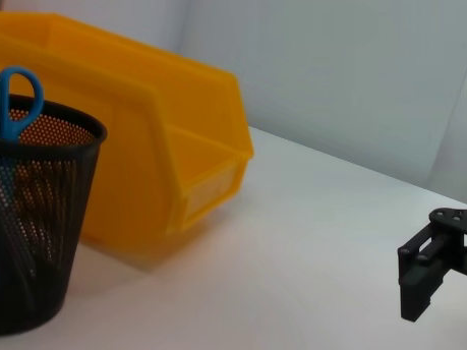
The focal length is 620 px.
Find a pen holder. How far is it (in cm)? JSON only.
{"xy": [30, 228], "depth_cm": 30.6}
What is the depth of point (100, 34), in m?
0.544
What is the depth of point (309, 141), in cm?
88.2
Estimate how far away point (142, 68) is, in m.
0.534
